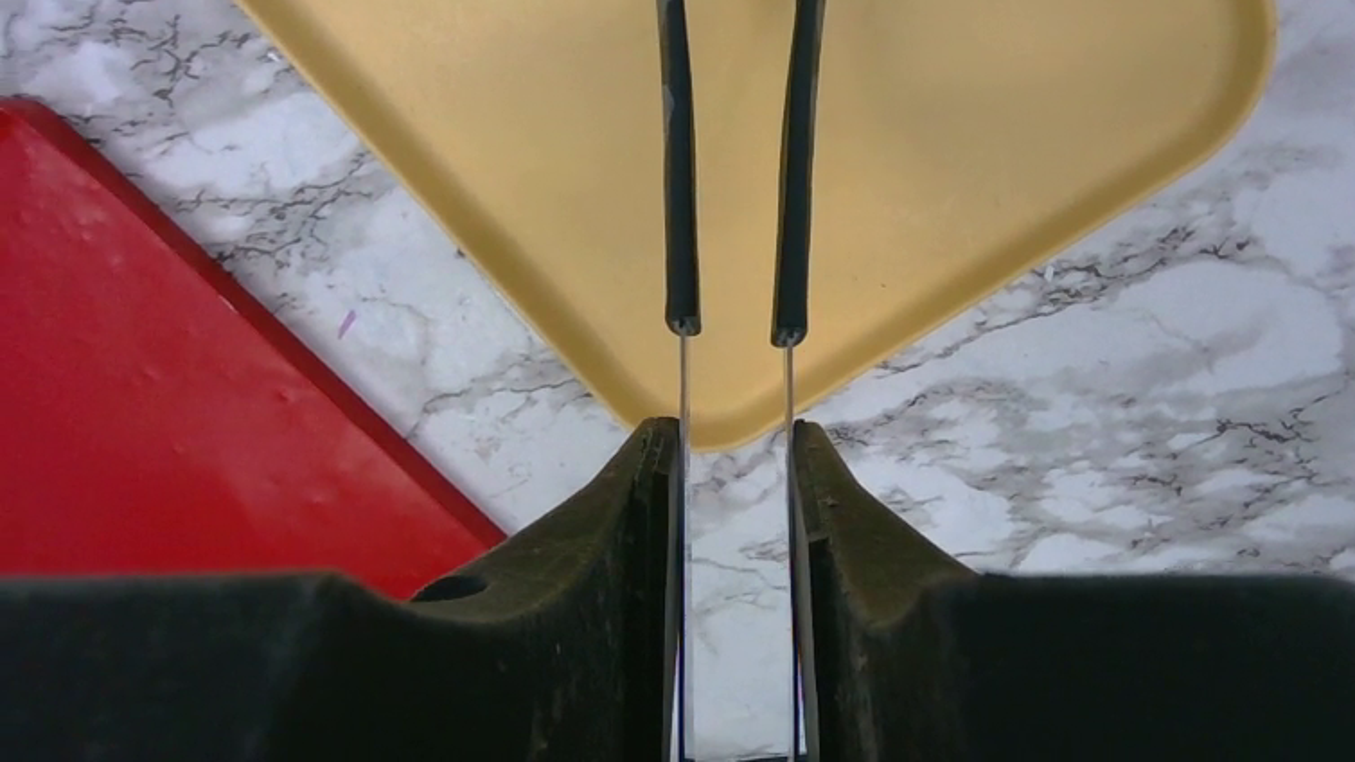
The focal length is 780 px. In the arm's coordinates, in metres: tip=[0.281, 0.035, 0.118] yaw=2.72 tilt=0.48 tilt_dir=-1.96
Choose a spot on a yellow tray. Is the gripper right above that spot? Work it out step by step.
Yellow tray: at (1045, 60)
Where the gripper would land: (756, 270)
Offset right in the image ≈ 0.083 m
Offset up in the image ≈ 0.062 m
Image right, in the arm's axes = (cos(yaw), sin(yaw)) = (cos(2.72), sin(2.72)) = (-0.912, 0.409)
Image up, in the arm's axes = (-sin(yaw), cos(yaw)) = (-0.409, -0.912)
Move = offset right · image right + offset up · image up = 0.083 · (-0.912, 0.409) + 0.062 · (-0.409, -0.912) = (-0.101, -0.023) m
Target = tip + move = (0.281, 0.035) + (-0.101, -0.023) = (0.180, 0.012) m
Distance to move = √((-0.101)² + (-0.023)²) = 0.104 m
Lined up (within 0.02 m)? 0.104 ≥ 0.02, so no
